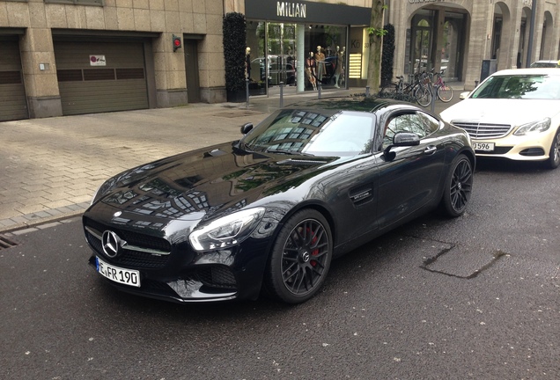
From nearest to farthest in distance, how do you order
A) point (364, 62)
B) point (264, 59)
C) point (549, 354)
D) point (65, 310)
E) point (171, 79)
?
point (549, 354) → point (65, 310) → point (171, 79) → point (264, 59) → point (364, 62)

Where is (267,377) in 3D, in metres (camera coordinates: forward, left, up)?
(2.96, 0.08, -1.11)

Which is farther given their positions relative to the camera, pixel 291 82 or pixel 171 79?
pixel 291 82

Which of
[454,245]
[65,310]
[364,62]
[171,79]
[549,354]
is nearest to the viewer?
[549,354]

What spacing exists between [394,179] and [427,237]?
974mm

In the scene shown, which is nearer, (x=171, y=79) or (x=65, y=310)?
(x=65, y=310)

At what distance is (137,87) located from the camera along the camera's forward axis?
17078 mm

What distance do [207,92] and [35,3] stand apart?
6480 mm

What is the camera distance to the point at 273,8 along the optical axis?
66.3ft

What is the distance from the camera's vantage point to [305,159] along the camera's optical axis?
4.46 metres

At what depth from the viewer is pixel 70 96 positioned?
605 inches

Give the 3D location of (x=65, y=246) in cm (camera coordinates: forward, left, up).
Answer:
(518, 222, -59)

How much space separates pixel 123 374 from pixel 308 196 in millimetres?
1768

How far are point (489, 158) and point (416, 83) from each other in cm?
985

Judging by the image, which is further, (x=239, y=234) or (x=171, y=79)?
(x=171, y=79)

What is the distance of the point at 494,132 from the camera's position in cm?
808

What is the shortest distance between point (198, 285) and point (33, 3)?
13370 millimetres

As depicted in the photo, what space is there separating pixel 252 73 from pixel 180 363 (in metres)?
18.4

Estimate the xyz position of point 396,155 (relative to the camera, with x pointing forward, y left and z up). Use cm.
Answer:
(483, -113, 34)

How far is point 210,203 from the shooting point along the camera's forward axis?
3613 millimetres

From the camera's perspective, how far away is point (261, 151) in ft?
16.0

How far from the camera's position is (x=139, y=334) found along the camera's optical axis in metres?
3.43

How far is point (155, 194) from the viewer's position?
388 centimetres
